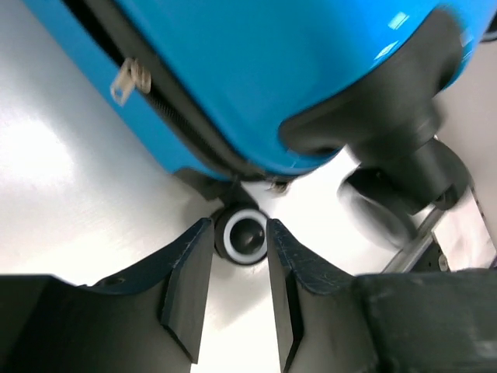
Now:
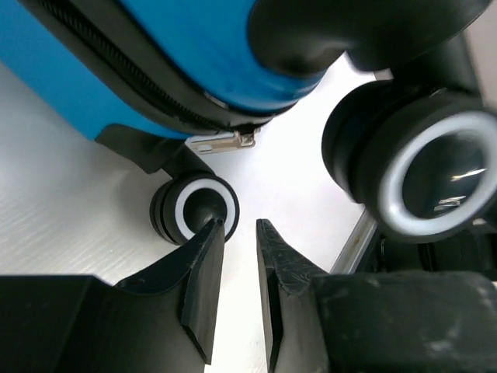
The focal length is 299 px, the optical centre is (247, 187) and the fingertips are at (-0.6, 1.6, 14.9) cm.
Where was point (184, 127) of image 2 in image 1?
[231, 175]
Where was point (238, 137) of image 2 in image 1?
[274, 186]
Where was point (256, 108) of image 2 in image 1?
[281, 171]
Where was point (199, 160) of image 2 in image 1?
[248, 196]
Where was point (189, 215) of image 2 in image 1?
[235, 237]
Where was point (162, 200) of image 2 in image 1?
[216, 222]
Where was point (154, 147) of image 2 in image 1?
[213, 183]
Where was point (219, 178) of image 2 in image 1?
[261, 210]
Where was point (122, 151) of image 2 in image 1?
[190, 182]
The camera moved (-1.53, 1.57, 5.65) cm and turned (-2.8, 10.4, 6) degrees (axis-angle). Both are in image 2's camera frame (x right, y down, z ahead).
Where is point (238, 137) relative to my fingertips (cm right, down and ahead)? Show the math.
In image 1: (274, 186)
Lens distortion: small
Corrected for the turn = (274, 186) rotated by (2.8, -10.4, -6) degrees = (219, 171)
Disparity in y = 171 - 137 = 34 px
Pixels from centre = 171 - 187 = -16 px
Depth = (focal length * move down - pixels from centre * move ahead) / disparity = (299 * 1.57 - (-16) * 5.65) / 34 = (469.43 - (-90.4)) / 34 = 559.83 / 34 = 16.5 cm
Right of the camera = (x - centre x) * depth / focal length = (238 - 247) * 16.5 / 299 = -0.5 cm
Down from the camera = (y - centre y) * depth / focal length = (137 - 187) * 16.5 / 299 = -2.8 cm
Offset = (right, down, depth) - fingertips = (-0.5, -2.8, 16.5) - (-0.6, 1.6, 14.9) = (0.1, -4.4, 1.6) cm
Between the fingers? no
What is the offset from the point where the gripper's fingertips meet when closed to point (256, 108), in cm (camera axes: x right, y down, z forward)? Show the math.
In image 1: (281, 171)
Lens distortion: small
Corrected for the turn = (281, 171) rotated by (2.8, -10.4, -6) degrees = (224, 156)
Disparity in y = 156 - 108 = 48 px
Pixels from centre = 156 - 187 = -31 px
Depth = (focal length * move down - pixels from centre * move ahead) / disparity = (299 * 1.57 - (-31) * 5.65) / 48 = (469.43 - (-175.15)) / 48 = 644.58 / 48 = 13.4 cm
Right of the camera = (x - centre x) * depth / focal length = (256 - 247) * 13.4 / 299 = 0.4 cm
Down from the camera = (y - centre y) * depth / focal length = (108 - 187) * 13.4 / 299 = -3.5 cm
Offset = (right, down, depth) - fingertips = (0.4, -3.5, 13.4) - (-0.6, 1.6, 14.9) = (1.0, -5.1, -1.5) cm
Between the fingers? no
